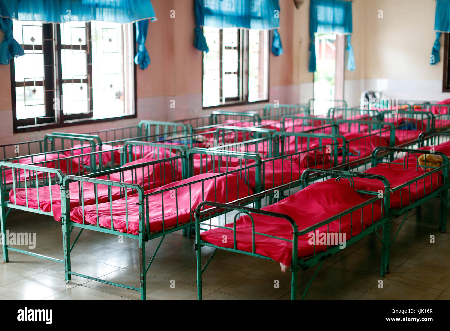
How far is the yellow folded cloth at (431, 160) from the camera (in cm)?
562.1
